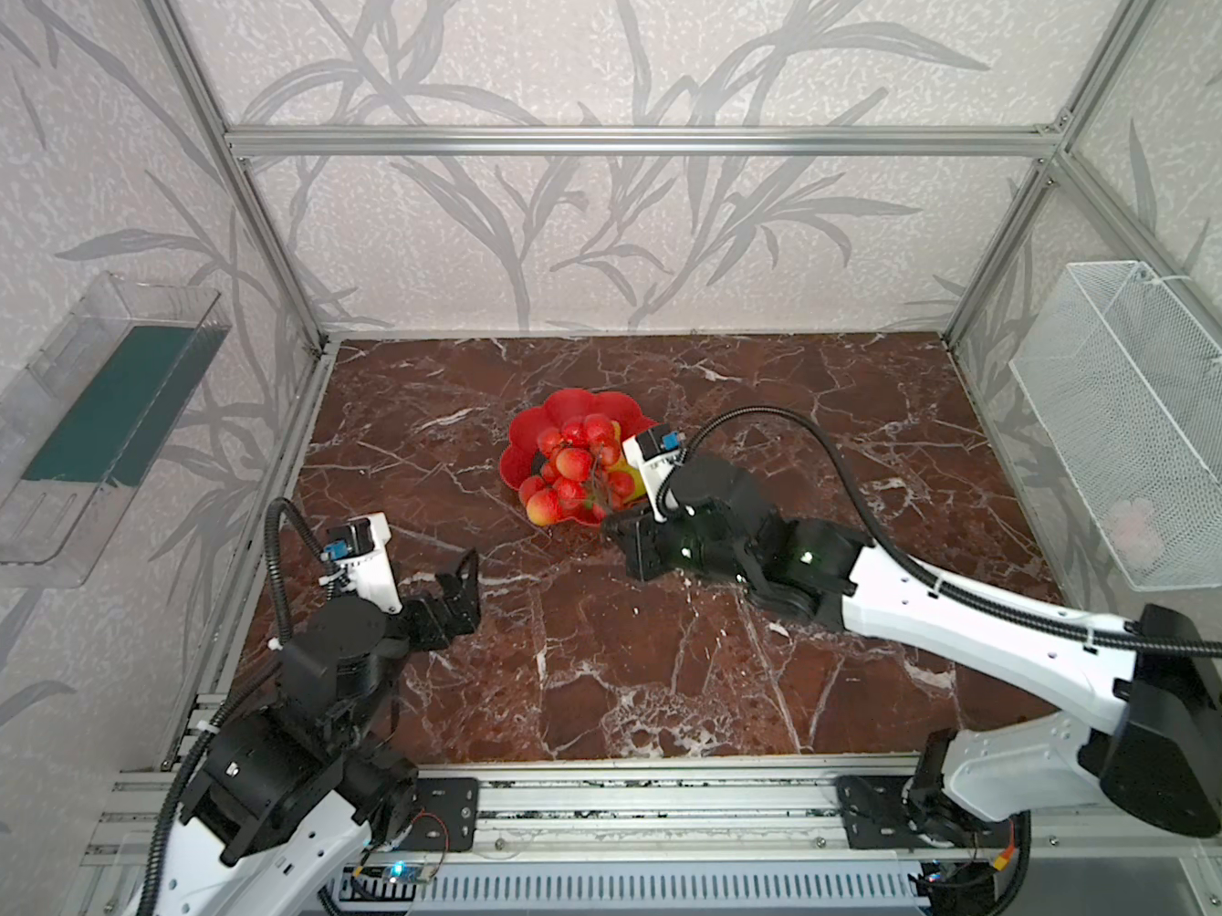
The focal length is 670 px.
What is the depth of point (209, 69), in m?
0.892
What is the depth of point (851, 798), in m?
0.760
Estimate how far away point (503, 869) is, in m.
0.726
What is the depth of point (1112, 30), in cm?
85.9
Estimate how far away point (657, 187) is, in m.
1.051
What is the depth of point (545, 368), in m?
1.202
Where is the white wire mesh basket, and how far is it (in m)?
(1152, 464), 0.813 m
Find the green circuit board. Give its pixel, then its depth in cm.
(399, 871), 72.0 cm
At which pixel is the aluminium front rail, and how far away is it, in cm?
(567, 817), 76.8 cm
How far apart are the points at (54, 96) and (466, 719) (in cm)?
82.3
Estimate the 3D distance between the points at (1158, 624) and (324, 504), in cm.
97.5
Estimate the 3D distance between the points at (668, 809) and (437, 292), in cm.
87.3
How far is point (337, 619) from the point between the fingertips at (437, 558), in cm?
20.5
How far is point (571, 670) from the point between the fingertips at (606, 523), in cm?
23.9
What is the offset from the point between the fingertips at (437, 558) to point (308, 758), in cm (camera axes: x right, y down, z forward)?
-3.8, 9.2, -22.3
